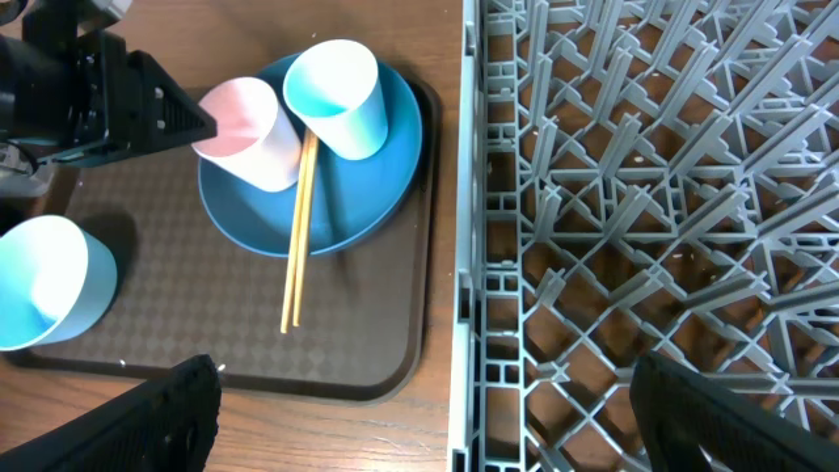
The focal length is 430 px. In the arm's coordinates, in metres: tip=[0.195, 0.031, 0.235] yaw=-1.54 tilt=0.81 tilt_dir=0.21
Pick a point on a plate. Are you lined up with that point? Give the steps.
Plate: pixel (362, 185)
Where the gripper would land if lowered vertically: (465, 393)
Error right in the picture ≈ -0.097 m
Error up in the picture ≈ 0.178 m
Picture right, in the arm's axes = (cos(yaw), sin(yaw)) = (cos(-1.54), sin(-1.54)) = (0.031, -1.000)
Picture up, in the arm's axes = (-sin(yaw), cos(yaw)) = (1.000, 0.031)
Move = error right * picture right + error up * picture up = -0.097 * (0.031, -1.000) + 0.178 * (1.000, 0.031) = (0.175, 0.103) m
Goal = tip + move = (0.195, 0.031) + (0.175, 0.103) = (0.370, 0.134) m
Distance to move = sqrt(0.175^2 + 0.103^2) = 0.203 m
Lined up (within 0.02 m)? 0.203 >= 0.02, so no
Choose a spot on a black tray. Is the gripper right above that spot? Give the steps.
Black tray: pixel (199, 295)
Where the gripper would land if lowered vertically: (465, 393)
Error right in the picture ≈ -0.246 m
Error up in the picture ≈ 0.080 m
Picture right, in the arm's axes = (cos(yaw), sin(yaw)) = (cos(-1.54), sin(-1.54)) = (0.031, -1.000)
Picture up, in the arm's axes = (-sin(yaw), cos(yaw)) = (1.000, 0.031)
Move = error right * picture right + error up * picture up = -0.246 * (0.031, -1.000) + 0.080 * (1.000, 0.031) = (0.072, 0.248) m
Goal = tip + move = (0.195, 0.031) + (0.072, 0.248) = (0.267, 0.279) m
Distance to move = sqrt(0.072^2 + 0.248^2) = 0.258 m
Lined up (within 0.02 m)? 0.258 >= 0.02, so no
